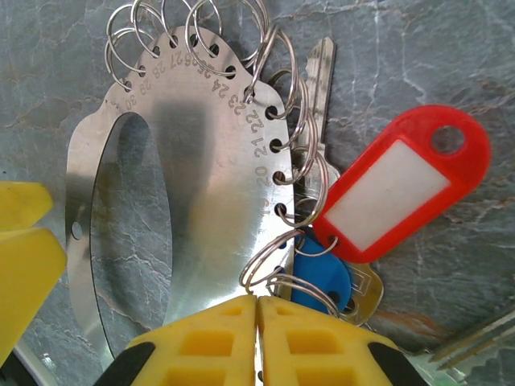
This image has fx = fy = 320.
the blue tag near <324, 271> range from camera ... 4 inches
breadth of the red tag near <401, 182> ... 1 inch
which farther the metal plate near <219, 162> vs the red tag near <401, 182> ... The metal plate
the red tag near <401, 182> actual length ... 2 inches
